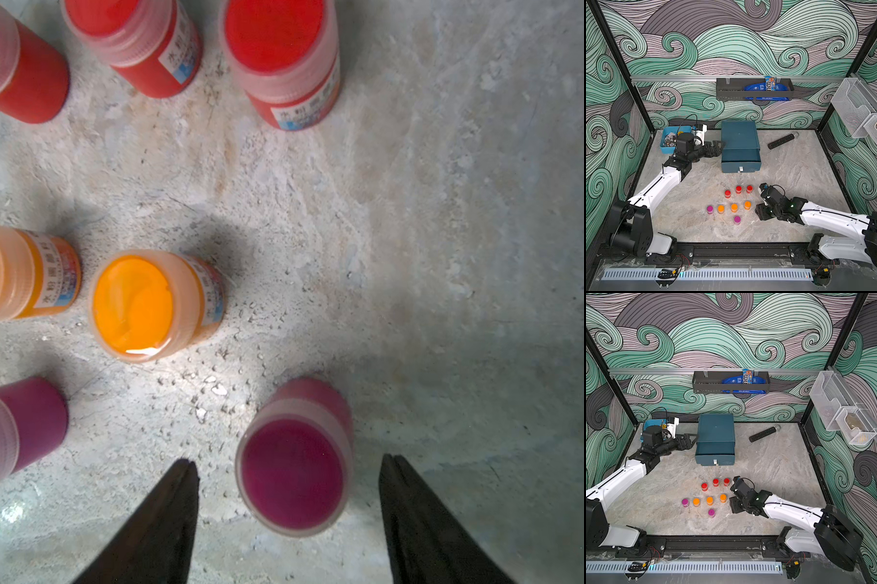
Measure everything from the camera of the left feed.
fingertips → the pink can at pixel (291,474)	1.1 cm.
